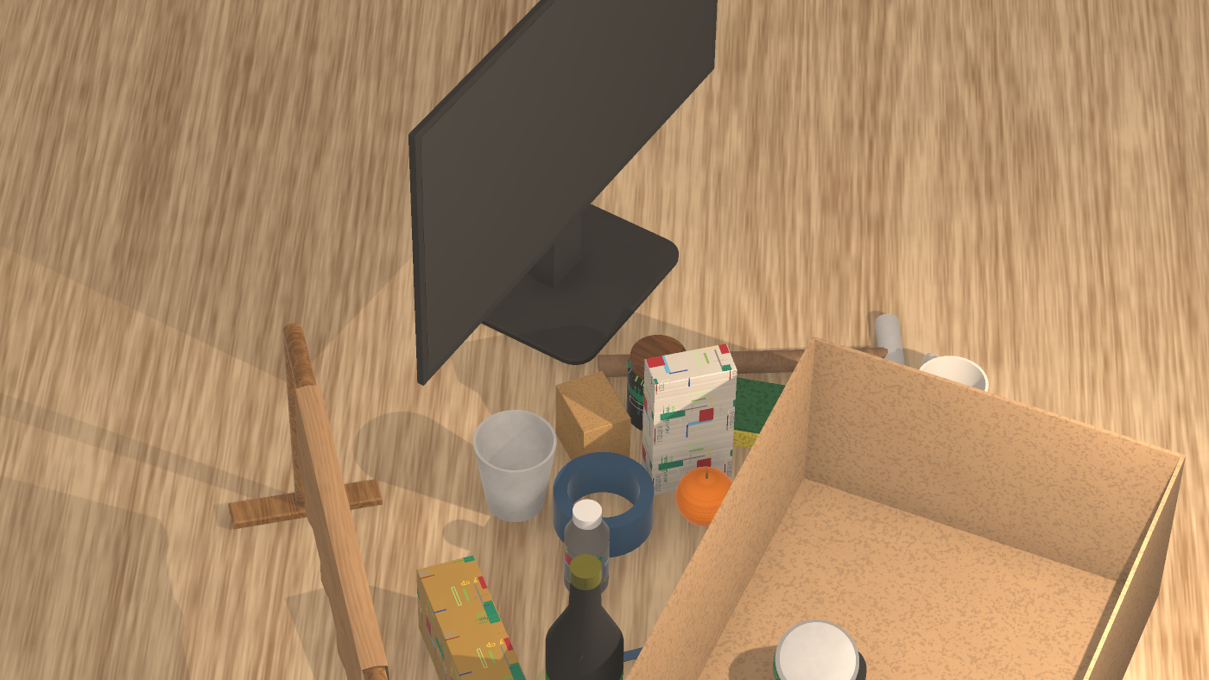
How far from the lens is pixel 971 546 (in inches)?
152.81

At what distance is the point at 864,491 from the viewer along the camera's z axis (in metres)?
3.918

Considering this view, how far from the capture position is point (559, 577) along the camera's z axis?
384.9 centimetres

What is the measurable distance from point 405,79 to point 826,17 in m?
0.518

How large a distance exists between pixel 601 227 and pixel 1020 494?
63.8 cm

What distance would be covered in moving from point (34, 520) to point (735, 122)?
0.978m

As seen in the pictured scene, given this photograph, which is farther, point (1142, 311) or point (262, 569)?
point (1142, 311)

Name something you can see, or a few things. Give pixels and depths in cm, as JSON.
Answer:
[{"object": "bottle", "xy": [586, 538], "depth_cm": 377.0}]

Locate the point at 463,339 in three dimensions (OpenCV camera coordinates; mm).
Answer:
(-151, 0, 3936)

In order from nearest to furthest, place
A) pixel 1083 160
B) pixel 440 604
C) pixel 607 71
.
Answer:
pixel 440 604 < pixel 607 71 < pixel 1083 160

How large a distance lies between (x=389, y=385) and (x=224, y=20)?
632 mm

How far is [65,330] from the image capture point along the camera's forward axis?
4082mm

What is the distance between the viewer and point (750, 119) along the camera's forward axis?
4327mm

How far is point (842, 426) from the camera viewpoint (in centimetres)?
386.1

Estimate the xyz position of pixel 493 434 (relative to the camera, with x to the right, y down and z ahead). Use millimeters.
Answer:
(-117, 100, 3888)

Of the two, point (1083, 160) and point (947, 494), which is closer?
point (947, 494)

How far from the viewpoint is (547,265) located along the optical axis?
4100mm

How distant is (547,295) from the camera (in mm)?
4114
